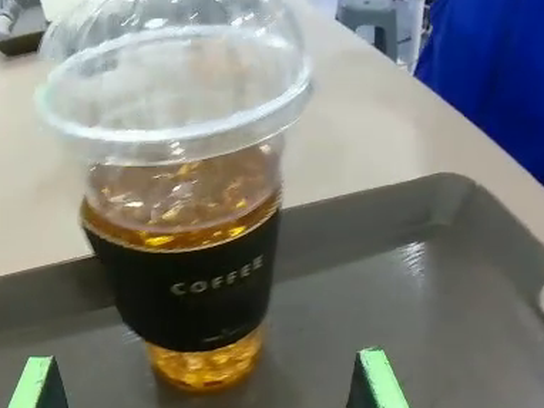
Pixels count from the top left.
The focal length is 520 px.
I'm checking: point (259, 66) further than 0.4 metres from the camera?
Nope
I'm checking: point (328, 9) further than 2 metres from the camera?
Yep
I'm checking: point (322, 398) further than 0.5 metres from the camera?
Nope
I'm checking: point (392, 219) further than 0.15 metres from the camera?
Yep
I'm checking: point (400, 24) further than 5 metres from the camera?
Nope
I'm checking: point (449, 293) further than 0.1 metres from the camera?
Yep
